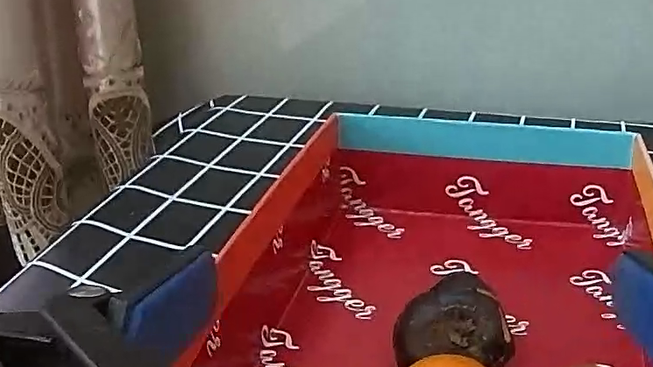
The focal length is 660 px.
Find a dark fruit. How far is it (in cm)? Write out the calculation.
Pixel: (458, 317)
Edge pixels: (396, 320), (506, 323)
Apparent size = √((506 − 396)² + (323 − 320)²) = 110 px
Real size ≈ 4.3 cm
Depth = focal length × real size / apparent size = 660 × 4.3 / 110 = 25.8 cm
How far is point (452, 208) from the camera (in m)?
0.367
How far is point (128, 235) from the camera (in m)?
0.345
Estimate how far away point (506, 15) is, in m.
0.539
